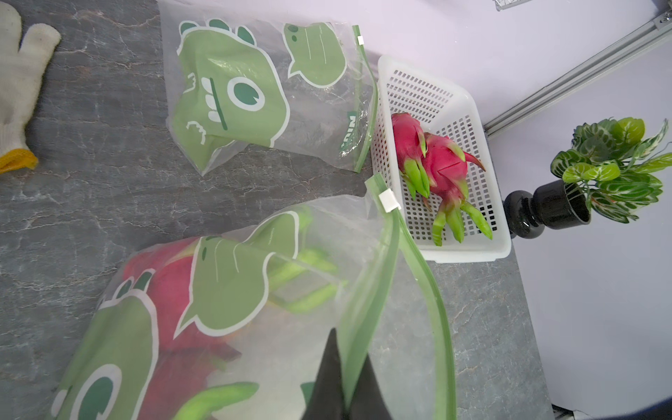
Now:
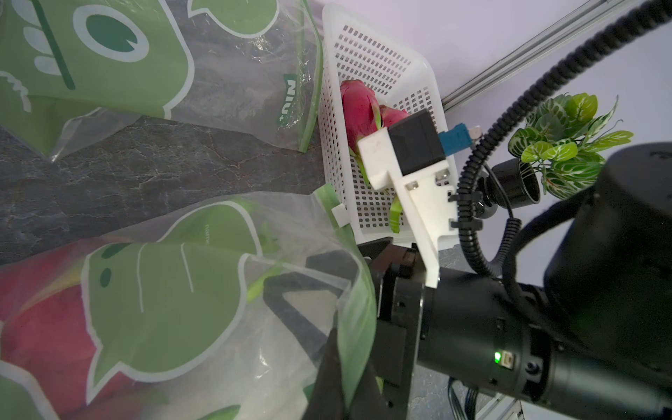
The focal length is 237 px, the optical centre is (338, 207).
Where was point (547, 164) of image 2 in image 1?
[592, 184]
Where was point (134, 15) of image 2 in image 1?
[258, 81]
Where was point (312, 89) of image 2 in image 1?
[368, 122]
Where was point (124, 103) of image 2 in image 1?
[249, 137]
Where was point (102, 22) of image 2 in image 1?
[241, 87]
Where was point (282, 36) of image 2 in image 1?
[347, 84]
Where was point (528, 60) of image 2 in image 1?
[575, 86]
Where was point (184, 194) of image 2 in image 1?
[271, 202]
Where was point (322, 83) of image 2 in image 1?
[376, 116]
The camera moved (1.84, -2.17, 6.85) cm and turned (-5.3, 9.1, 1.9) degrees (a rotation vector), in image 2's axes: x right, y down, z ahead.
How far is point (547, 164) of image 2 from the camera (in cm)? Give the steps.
Same point in image 1: (592, 184)
Lens distortion: small
With the camera's turn undone = (592, 184) rotated by (5.3, -9.1, -1.9) degrees = (524, 159)
Parallax in x = 524 - 547 = -23 px
Pixels from centre = 524 - 338 = 186 px
Depth = (focal length * move right - pixels from centre * move ahead) / parallax = (237 * 1.84 - 186 * 6.85) / (-23) = (436.08 - 1274.1) / (-23) = -838.02 / (-23) = 36.4 cm
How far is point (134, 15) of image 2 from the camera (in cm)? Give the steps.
Same point in image 1: (258, 81)
Lens distortion: small, but non-square pixels can throw off triangulation
Estimated depth ~ 19.8 cm
